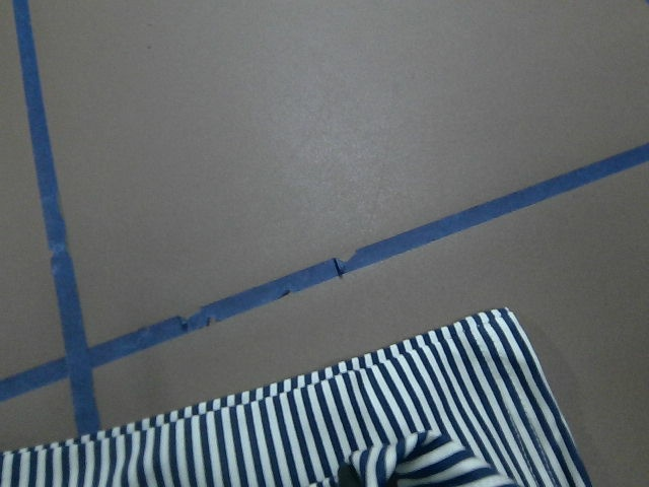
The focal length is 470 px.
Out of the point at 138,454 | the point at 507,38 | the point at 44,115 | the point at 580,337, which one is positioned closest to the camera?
the point at 138,454

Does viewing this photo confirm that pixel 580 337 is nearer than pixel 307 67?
Yes

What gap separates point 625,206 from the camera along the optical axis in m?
0.244

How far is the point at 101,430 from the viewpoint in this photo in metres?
0.199

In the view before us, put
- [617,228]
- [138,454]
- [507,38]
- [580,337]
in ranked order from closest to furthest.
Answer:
[138,454]
[580,337]
[617,228]
[507,38]

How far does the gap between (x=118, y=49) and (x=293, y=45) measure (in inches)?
4.45

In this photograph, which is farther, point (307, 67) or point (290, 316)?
point (307, 67)

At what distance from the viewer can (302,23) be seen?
31.0cm

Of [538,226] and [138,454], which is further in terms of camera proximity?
[538,226]

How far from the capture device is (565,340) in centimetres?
21.4

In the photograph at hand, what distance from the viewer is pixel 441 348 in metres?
0.211

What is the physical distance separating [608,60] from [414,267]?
192mm

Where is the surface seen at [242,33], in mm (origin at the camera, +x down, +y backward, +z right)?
(-136, -306, -54)

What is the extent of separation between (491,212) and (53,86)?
0.270 m

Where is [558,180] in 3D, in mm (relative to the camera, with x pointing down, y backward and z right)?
(-33, -253, 125)

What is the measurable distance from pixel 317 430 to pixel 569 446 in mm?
103

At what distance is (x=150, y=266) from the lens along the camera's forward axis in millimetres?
234

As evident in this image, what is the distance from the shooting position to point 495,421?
0.645 feet

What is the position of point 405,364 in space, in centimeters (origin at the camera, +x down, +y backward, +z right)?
(5.4, -20.7, 3.5)

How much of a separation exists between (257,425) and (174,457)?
34 mm

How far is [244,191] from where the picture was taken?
9.96 inches

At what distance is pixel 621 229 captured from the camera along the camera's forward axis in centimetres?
23.8

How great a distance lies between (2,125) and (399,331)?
0.841 feet
